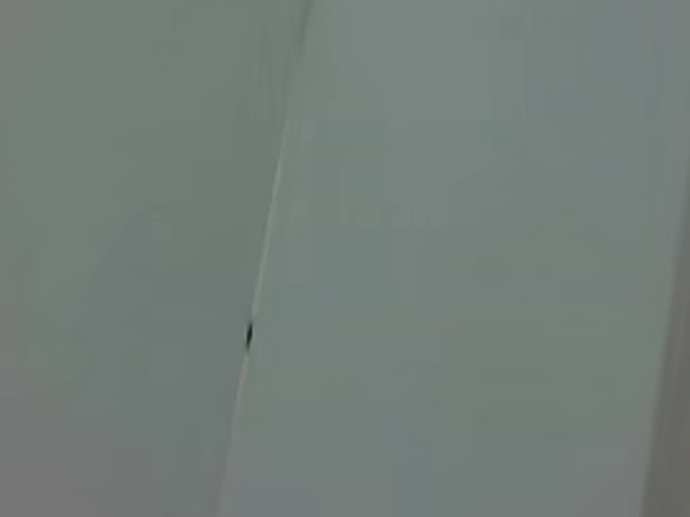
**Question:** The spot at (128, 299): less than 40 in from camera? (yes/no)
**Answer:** no

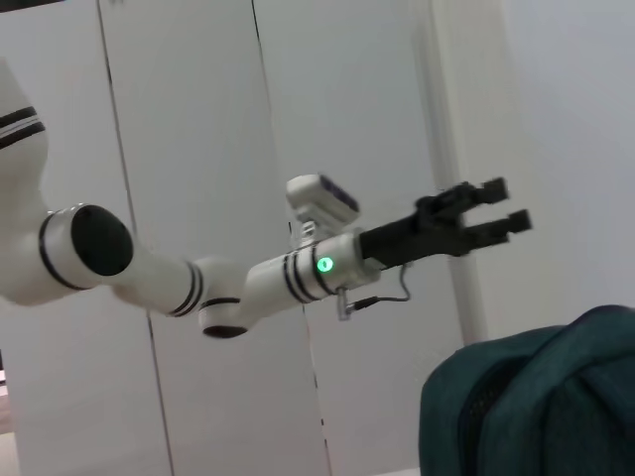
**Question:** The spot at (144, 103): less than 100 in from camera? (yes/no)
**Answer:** yes

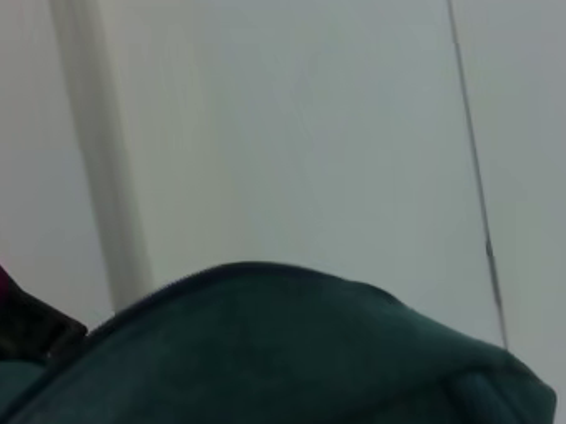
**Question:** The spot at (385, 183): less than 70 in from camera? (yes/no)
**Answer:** yes

